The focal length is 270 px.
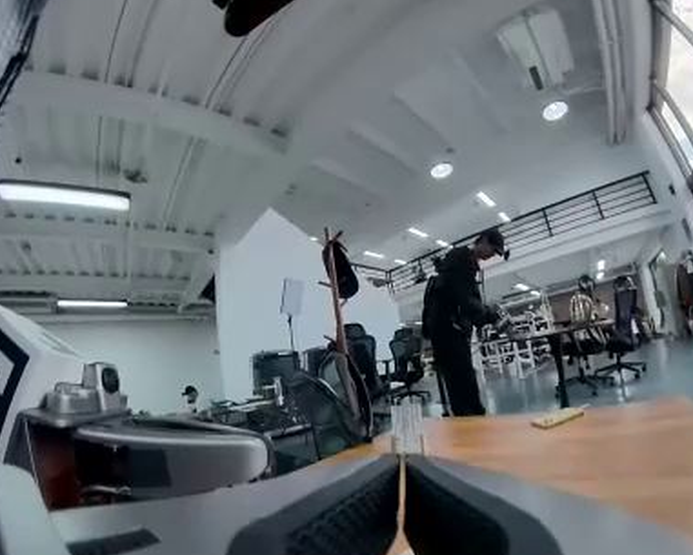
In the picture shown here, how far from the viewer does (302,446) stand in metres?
2.145

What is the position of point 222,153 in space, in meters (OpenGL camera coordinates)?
(-1.071, 1.063, -2.284)

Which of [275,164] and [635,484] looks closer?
[635,484]

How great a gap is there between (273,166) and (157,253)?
2.486 meters

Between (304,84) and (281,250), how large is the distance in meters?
2.617

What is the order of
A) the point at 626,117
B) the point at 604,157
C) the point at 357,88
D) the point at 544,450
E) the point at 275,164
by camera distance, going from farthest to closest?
the point at 604,157 → the point at 626,117 → the point at 275,164 → the point at 357,88 → the point at 544,450

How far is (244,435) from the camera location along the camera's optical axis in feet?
0.441

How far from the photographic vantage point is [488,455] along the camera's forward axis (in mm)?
501

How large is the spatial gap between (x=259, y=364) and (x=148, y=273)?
2670mm

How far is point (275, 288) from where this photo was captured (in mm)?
3858

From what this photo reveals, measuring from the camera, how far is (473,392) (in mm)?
1631

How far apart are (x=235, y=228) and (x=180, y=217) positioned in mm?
658

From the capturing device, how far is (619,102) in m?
2.910

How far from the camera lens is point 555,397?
6.832 ft

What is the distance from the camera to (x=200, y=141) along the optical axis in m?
2.100

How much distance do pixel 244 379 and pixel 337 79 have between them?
3.044 m

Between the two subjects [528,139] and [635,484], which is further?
[528,139]

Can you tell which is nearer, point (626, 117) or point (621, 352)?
point (621, 352)

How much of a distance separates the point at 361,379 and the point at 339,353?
142 mm

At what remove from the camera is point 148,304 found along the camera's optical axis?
476.1cm

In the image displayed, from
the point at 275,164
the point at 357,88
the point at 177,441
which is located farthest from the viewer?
the point at 275,164

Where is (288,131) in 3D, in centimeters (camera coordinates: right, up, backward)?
(-49.2, 117.5, -217.4)

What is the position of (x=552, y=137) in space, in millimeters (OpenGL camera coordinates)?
(3842, 2944, -4278)
